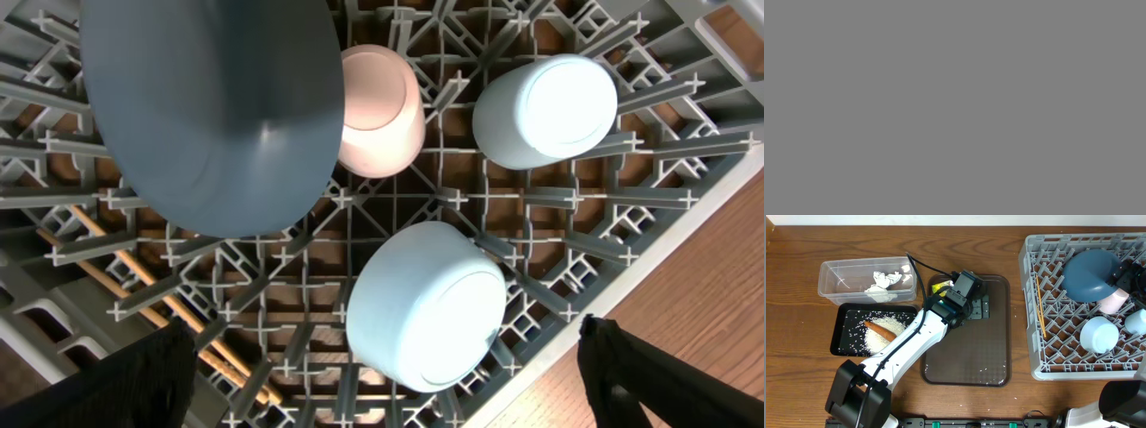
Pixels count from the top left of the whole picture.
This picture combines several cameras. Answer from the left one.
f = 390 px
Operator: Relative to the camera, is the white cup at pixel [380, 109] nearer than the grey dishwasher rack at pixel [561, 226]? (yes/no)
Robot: Yes.
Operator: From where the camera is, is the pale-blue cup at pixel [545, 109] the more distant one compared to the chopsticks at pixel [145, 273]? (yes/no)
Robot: No.
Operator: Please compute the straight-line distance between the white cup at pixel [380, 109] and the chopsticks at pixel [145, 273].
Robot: ~25.1 centimetres.
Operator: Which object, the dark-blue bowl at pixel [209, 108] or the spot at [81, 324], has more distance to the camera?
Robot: The spot at [81, 324].
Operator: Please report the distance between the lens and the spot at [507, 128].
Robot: ~23.5 centimetres.
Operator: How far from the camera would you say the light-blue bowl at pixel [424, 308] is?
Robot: ~22.6 centimetres.
